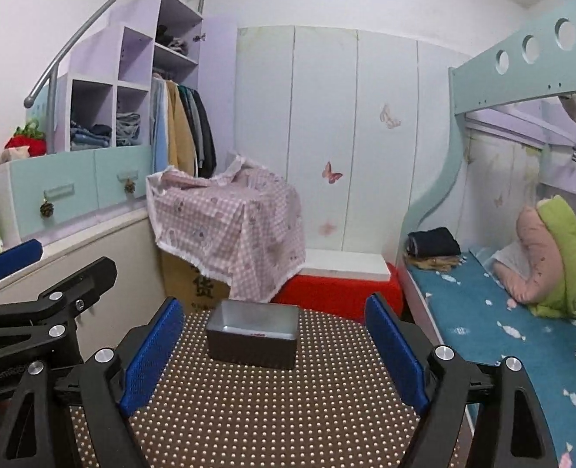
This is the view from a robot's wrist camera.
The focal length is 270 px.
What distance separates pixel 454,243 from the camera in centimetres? 137.4 centimetres
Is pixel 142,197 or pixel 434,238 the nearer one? pixel 142,197
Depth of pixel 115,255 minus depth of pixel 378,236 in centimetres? -84.6 centimetres
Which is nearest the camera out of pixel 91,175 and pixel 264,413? pixel 264,413
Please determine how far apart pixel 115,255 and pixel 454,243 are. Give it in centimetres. 171.7 centimetres
